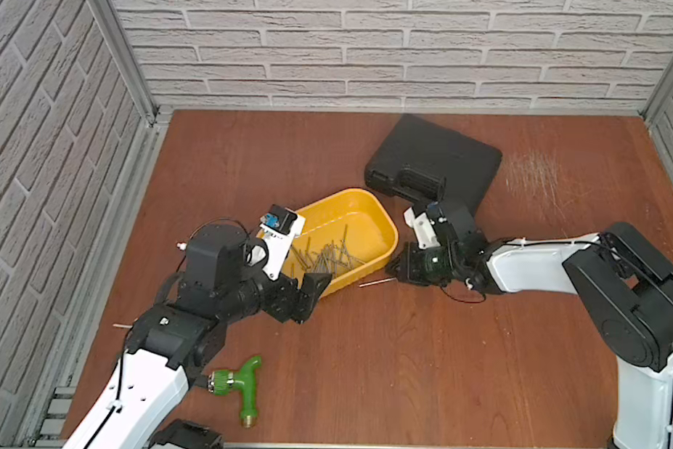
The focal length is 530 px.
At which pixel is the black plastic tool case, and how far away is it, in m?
(422, 161), 1.086 m
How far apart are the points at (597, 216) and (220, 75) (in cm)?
86.4
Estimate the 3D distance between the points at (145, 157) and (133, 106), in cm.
13.4
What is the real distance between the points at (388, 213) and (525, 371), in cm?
35.2
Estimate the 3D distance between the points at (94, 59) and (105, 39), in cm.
5.9
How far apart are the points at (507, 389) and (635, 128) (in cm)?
70.9
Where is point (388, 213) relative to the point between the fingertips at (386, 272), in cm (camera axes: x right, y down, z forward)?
0.4, -10.8, 0.6
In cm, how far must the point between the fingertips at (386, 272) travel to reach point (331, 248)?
11.4
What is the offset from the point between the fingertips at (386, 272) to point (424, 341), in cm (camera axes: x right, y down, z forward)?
6.3, 10.3, -6.9
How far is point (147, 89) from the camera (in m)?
1.21
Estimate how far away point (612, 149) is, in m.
1.17
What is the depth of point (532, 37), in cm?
112.0
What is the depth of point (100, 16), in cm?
103.3
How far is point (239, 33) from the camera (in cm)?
110.3
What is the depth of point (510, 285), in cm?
71.0
